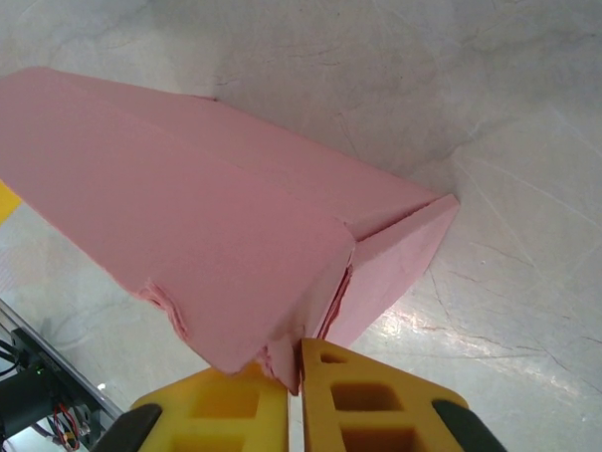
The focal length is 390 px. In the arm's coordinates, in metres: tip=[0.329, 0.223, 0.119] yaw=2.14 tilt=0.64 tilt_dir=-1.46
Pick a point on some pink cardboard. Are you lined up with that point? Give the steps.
Pink cardboard: pixel (268, 240)
Going straight down, the gripper lands at: (345, 318)
Gap right in the image ≈ -0.004 m
Gap up in the image ≈ 0.030 m
Image right, in the arm's axes = (cos(yaw), sin(yaw)) = (cos(2.14), sin(2.14)) = (-0.539, 0.842)
Image up, in the arm's axes = (-sin(yaw), cos(yaw)) = (-0.842, -0.539)
Move = gap right × image right + gap up × image up = -0.004 × (-0.539, 0.842) + 0.030 × (-0.842, -0.539) = (-0.023, -0.020) m
New position = tip + move = (0.329, 0.223) + (-0.023, -0.020) = (0.306, 0.203) m
Length of the move = √((-0.023)² + (-0.020)²) = 0.030 m
Lined up (within 0.02 m)? 0.030 ≥ 0.02, so no
